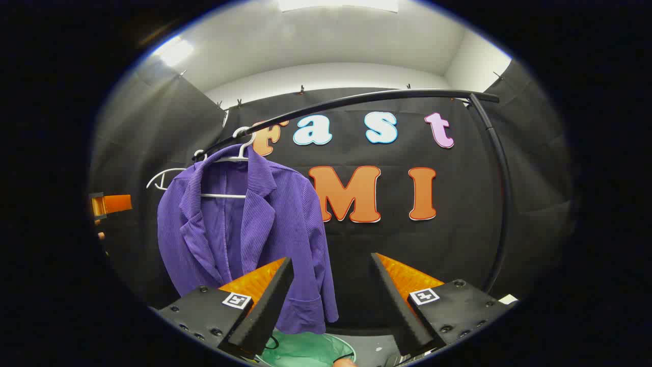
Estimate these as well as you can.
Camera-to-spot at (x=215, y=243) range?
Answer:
About 292 mm
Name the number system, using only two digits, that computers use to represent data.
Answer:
Binary
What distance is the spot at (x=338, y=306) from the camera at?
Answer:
About 727 mm
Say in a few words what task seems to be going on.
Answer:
Handling clothes on a rack
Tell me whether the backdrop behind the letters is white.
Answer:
No, the backdrop is black.
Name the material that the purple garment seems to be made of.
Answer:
Ribbed fabric, like corduroy
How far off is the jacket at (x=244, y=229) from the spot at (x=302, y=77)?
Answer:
About 2099 mm
